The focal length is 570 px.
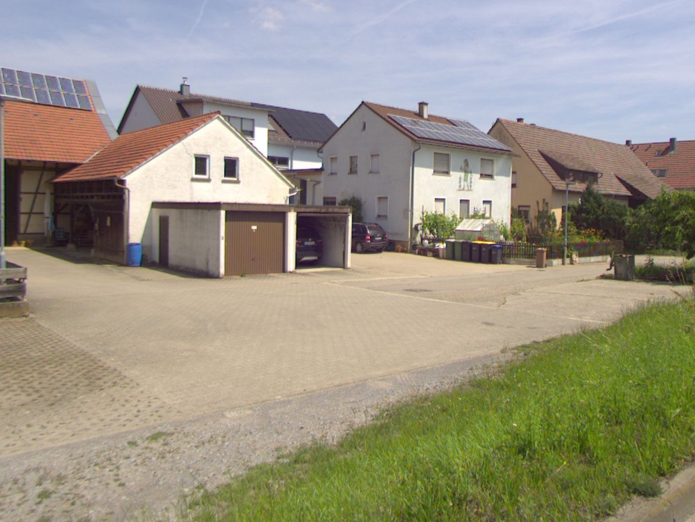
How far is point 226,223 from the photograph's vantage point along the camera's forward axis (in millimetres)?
19941

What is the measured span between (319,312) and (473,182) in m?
27.7

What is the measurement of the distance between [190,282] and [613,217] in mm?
32324

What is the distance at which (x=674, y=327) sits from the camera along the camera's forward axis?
891 cm

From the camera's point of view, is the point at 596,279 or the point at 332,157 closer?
the point at 596,279

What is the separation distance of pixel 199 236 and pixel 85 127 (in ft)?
60.8

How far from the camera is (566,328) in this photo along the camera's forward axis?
11.0 m

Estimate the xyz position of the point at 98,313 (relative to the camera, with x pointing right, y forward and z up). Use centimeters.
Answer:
(-511, 1193, -103)

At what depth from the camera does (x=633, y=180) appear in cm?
5357

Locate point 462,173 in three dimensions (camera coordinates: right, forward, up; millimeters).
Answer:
(7596, 37216, 5539)

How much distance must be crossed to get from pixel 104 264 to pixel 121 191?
9.66 ft

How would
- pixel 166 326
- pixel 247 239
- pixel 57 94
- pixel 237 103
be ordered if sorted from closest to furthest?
pixel 166 326
pixel 247 239
pixel 57 94
pixel 237 103

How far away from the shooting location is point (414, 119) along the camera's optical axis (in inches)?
1467

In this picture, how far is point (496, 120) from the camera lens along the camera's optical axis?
4788 cm

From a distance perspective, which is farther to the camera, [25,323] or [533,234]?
[533,234]

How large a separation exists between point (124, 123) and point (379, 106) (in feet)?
64.4

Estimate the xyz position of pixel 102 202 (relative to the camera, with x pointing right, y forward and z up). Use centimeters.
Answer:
(-1086, 2553, 252)

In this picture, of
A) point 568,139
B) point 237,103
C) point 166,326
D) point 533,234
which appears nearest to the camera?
point 166,326

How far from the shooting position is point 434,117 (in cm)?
4039

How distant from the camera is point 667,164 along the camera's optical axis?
70.5 m

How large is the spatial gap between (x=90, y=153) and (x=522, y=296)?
26.3 metres

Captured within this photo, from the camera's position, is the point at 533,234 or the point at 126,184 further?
the point at 533,234

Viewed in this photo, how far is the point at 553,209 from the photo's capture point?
147 feet
